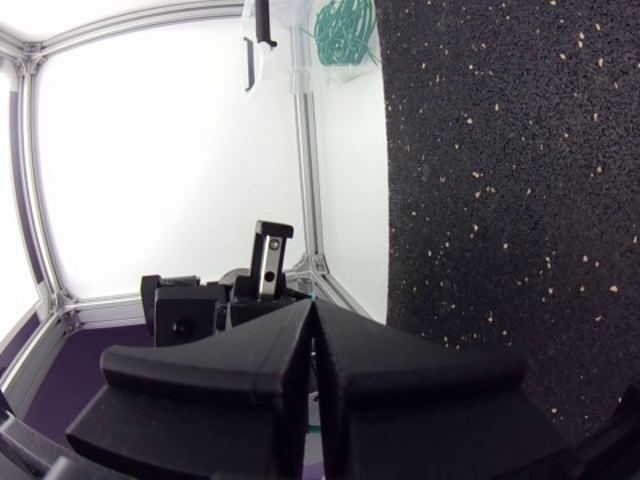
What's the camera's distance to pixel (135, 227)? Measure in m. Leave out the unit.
0.658
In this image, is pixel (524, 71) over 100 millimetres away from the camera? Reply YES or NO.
YES
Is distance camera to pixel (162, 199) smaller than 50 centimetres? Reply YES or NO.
NO
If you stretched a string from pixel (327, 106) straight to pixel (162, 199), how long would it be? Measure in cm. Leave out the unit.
44.7
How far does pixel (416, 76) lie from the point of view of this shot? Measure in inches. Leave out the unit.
11.5
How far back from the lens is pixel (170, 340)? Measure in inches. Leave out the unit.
7.3
